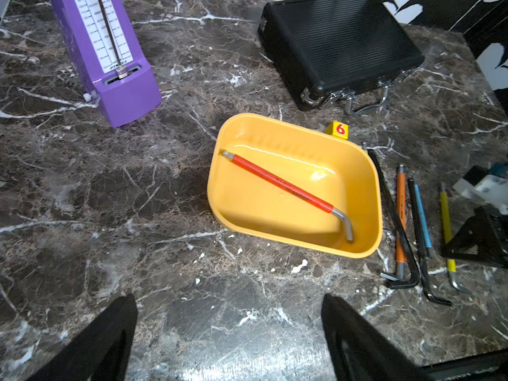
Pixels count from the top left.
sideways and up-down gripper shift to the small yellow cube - 7.3 inches to the right, 0.1 inches up
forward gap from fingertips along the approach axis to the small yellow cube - 12.3 inches
